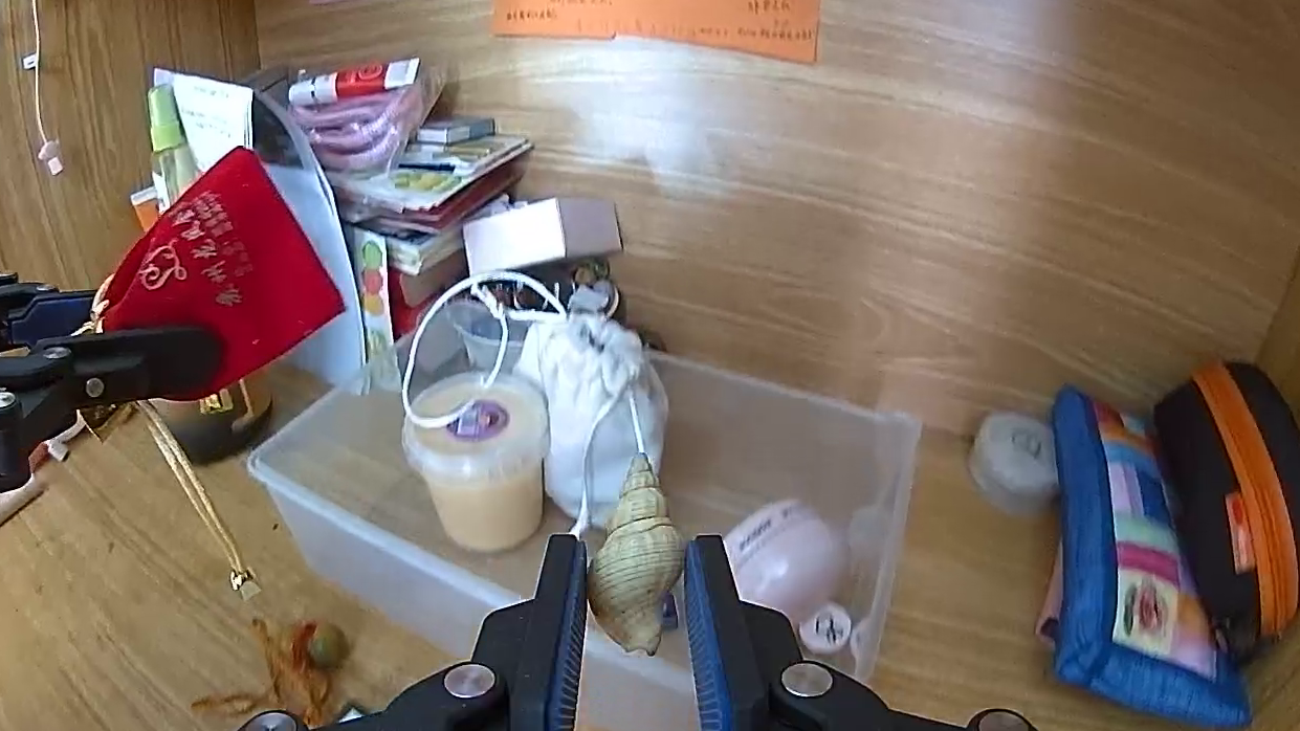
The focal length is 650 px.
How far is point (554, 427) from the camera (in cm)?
28.3
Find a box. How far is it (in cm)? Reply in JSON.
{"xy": [553, 229], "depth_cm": 35.4}
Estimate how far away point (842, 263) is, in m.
0.366
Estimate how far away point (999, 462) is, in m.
0.331
